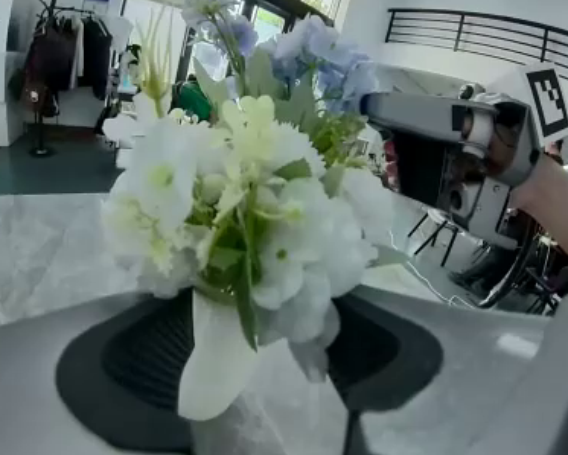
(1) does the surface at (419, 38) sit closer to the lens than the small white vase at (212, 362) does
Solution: Nope.
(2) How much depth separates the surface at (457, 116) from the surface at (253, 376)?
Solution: Approx. 6.3 inches.
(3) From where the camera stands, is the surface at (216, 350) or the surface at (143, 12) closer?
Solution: The surface at (216, 350).
